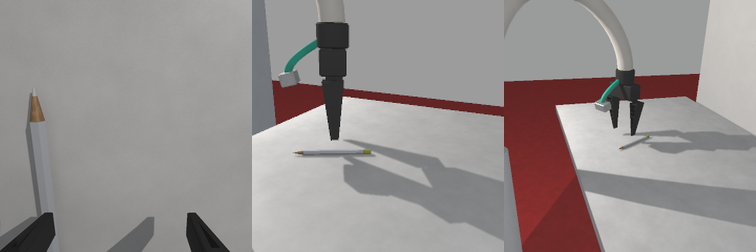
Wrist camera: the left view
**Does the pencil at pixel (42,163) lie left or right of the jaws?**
Left.

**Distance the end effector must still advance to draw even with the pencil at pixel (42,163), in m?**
~0.016 metres.

